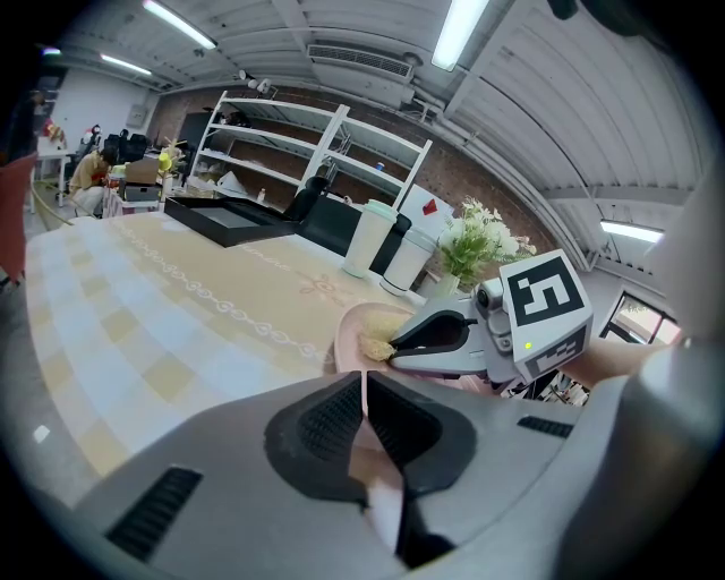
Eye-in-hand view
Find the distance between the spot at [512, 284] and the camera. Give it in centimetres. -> 12.0 centimetres from the camera.
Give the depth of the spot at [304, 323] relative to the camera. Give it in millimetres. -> The spot at [304, 323] sits about 199 millimetres away.
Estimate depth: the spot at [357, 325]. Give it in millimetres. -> 219 millimetres.
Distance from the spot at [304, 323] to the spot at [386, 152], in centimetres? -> Close to 244.5 centimetres.
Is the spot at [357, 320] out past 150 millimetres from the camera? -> Yes
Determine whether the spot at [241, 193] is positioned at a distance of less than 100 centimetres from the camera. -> No
